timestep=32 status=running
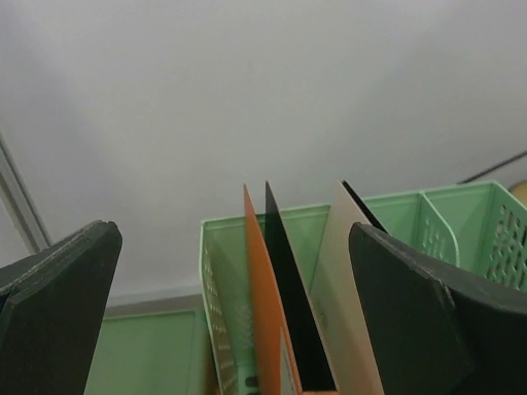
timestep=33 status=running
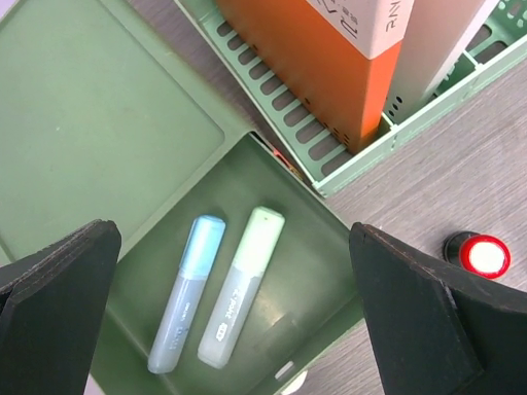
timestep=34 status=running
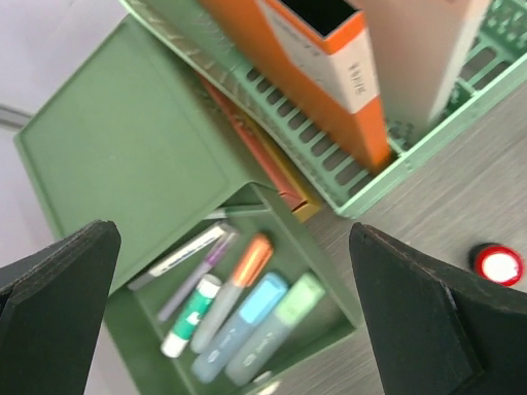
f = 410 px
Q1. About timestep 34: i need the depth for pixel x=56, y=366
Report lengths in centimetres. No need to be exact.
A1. approximately 10 centimetres

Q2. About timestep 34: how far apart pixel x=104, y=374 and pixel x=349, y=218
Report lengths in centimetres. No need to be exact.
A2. approximately 32 centimetres

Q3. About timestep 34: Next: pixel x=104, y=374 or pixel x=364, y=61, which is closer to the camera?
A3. pixel x=364, y=61

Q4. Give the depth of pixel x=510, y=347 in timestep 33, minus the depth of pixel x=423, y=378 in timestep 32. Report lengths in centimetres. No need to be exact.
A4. -3 centimetres

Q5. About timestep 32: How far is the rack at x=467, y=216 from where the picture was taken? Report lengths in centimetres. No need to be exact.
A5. approximately 46 centimetres

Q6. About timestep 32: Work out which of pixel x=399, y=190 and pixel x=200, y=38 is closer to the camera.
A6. pixel x=200, y=38

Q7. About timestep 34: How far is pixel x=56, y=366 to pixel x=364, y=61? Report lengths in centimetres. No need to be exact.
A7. approximately 19 centimetres

